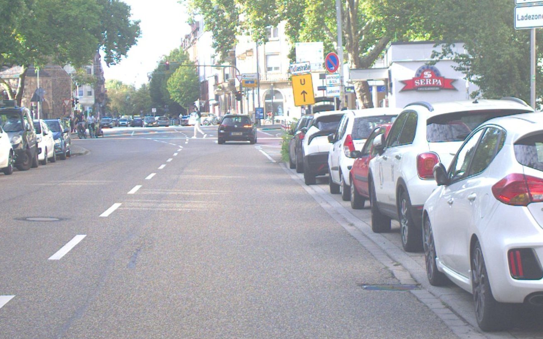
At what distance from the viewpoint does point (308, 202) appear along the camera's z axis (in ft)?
79.6

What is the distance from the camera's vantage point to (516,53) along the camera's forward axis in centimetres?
4091

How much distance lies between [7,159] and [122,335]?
84.6 ft

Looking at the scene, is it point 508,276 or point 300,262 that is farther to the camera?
point 300,262

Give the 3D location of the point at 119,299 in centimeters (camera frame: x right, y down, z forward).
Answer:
(-122, 104, 1153)

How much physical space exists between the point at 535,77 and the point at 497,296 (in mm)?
34277

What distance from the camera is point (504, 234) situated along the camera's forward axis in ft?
30.8

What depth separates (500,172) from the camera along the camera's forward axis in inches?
388

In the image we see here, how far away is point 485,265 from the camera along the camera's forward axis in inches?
367

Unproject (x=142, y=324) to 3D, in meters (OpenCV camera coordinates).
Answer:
(-0.91, 1.09, 10.13)

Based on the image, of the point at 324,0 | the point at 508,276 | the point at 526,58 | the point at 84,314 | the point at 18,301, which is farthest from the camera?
the point at 324,0

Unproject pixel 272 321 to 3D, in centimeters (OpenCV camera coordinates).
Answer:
(1, 109, 1037)

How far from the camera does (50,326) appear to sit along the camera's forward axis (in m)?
9.94

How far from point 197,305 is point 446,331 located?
2.17 metres

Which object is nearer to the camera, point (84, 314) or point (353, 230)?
point (84, 314)

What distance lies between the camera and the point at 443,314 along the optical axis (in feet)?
35.6

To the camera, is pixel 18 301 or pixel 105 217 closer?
pixel 18 301

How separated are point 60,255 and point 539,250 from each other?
22.8 feet

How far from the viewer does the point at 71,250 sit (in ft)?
50.7

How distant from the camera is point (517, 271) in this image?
9.17m

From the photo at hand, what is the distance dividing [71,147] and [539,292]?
4098 cm

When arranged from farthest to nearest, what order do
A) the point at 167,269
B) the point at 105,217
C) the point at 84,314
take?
the point at 105,217 > the point at 167,269 > the point at 84,314

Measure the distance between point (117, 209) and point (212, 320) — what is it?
11.7 metres
